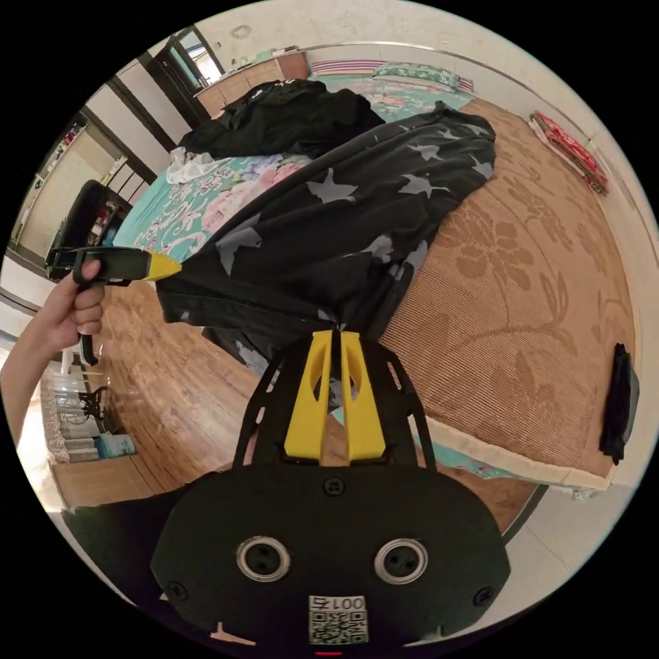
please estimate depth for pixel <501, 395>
Somewhere near 19.0 cm.
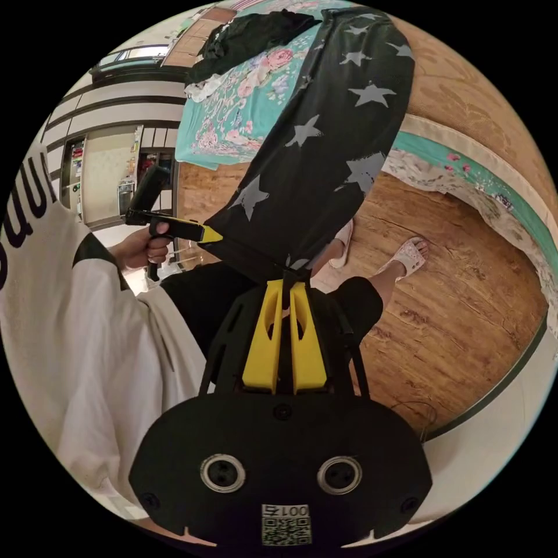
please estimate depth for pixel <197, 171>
Somewhere near 186.7 cm.
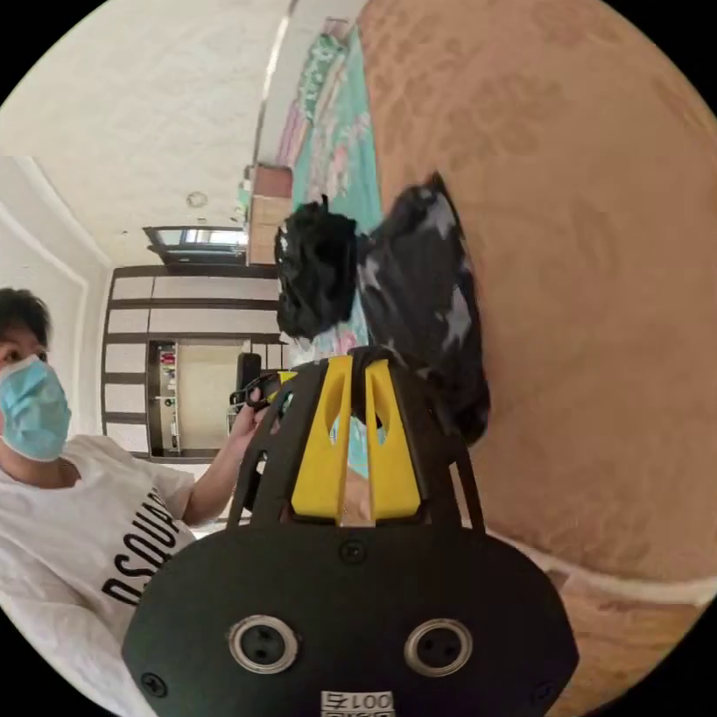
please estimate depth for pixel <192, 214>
Somewhere near 207.0 cm.
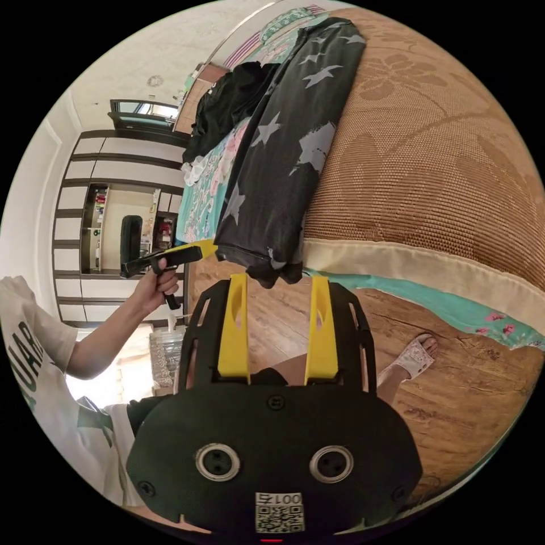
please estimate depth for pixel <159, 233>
Somewhere near 279.5 cm.
